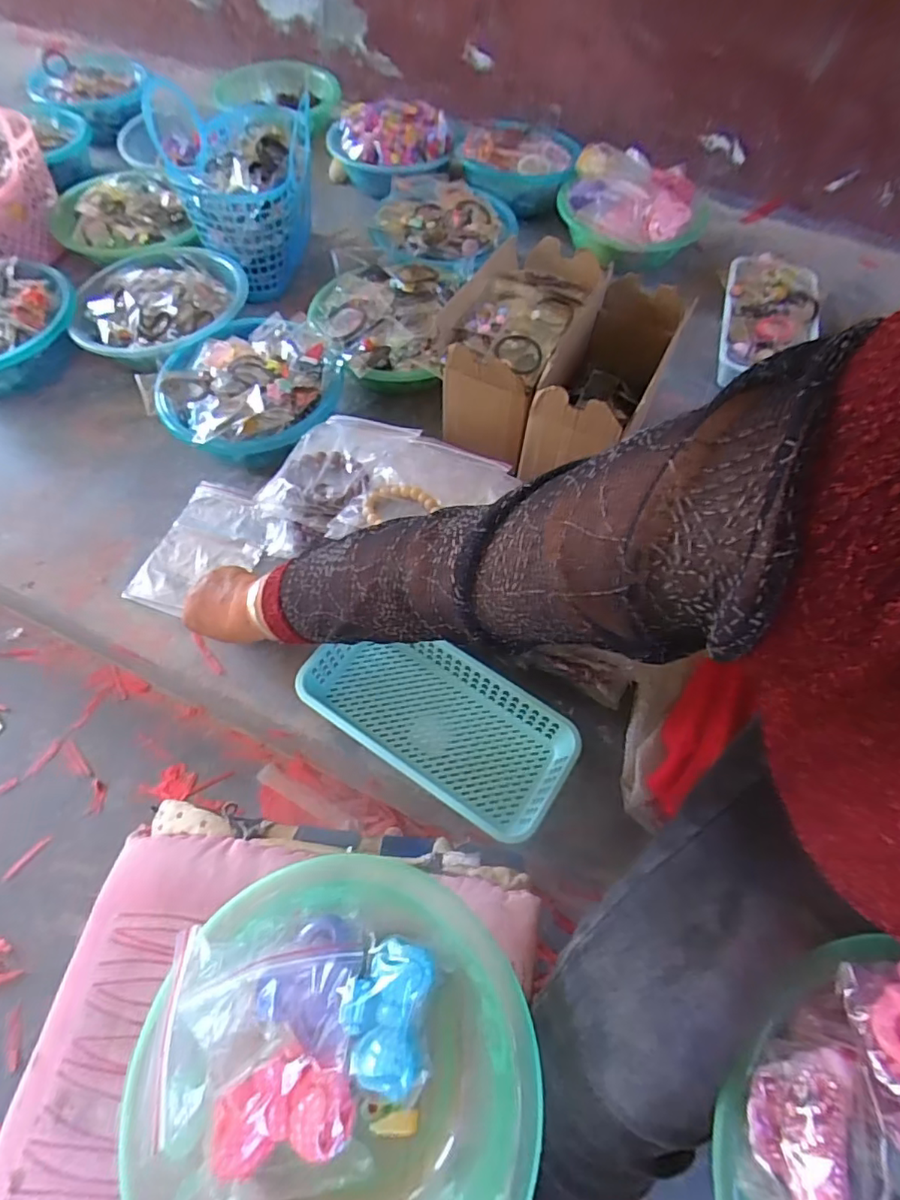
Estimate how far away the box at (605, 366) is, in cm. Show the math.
Opposite edges: (639, 280), (519, 479)
True span: about 26.5 cm
Apparent span = sqrt((639 - 519)^2 + (479 - 280)^2) = 232 px
Focal length: about 560 px
Distance = focal length * true span / apparent span = 560 * 26.5 / 232 = 64.0 cm
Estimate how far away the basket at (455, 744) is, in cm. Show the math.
Opposite edges: (316, 648), (553, 805)
True span: about 28.3 cm
Apparent span = sqrt((553 - 316)^2 + (805 - 648)^2) = 284 px
Distance = focal length * true span / apparent span = 560 * 28.3 / 284 = 55.8 cm
